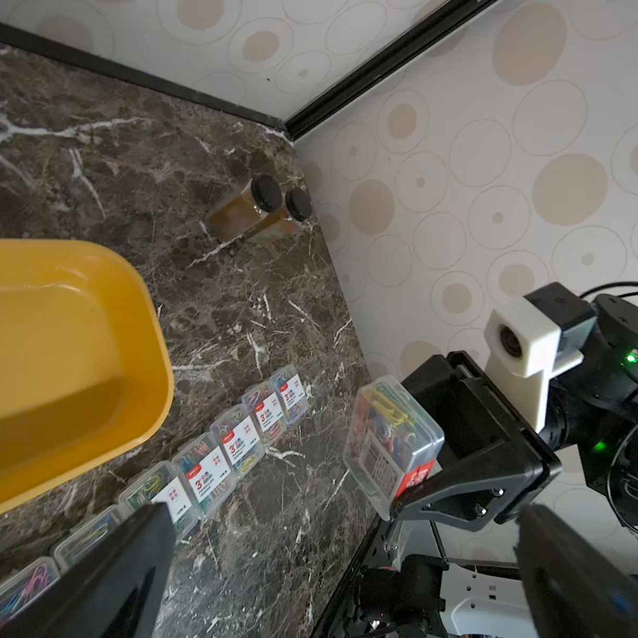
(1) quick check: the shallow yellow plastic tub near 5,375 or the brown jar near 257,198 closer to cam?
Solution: The shallow yellow plastic tub
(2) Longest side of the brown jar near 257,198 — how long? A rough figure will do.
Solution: ~11cm
